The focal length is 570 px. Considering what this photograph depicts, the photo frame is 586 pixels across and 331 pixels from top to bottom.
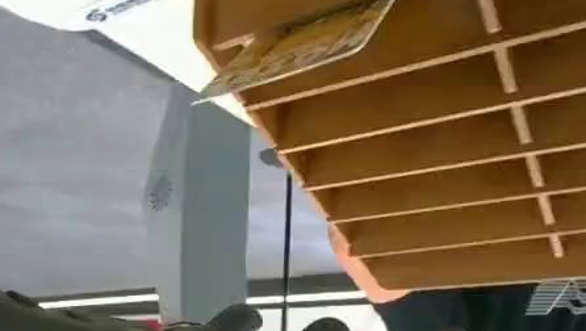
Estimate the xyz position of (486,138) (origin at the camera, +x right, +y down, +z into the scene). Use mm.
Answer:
(76, -10, 222)

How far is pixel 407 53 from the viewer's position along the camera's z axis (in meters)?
0.197

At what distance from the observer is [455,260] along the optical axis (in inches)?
11.16

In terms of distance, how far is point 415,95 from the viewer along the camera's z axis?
21.8 cm

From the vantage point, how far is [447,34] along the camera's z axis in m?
0.191

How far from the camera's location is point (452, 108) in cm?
20.7

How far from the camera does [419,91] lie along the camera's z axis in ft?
0.714

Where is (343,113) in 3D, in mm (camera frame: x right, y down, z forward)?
(21, -21, 233)

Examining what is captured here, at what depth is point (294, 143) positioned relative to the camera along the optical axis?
23.9cm

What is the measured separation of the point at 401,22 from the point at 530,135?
0.064 meters

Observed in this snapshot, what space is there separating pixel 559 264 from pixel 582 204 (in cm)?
3.4

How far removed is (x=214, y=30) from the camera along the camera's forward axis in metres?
0.215

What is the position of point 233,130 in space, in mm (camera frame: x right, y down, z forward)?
(-158, -90, 1531)

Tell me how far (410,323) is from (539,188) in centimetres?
57.7

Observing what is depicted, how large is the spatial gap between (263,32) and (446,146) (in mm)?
87

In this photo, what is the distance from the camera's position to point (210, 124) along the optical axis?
1.483 metres
